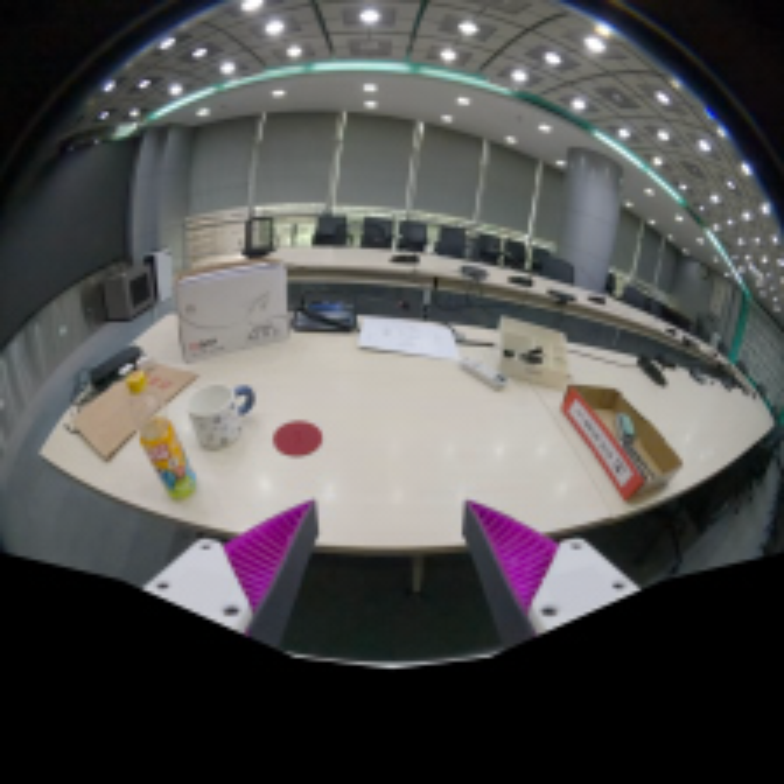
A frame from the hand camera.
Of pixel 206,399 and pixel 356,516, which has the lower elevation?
Pixel 356,516
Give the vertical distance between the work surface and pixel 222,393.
7 cm
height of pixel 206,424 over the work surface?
6 cm
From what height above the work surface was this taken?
38 cm
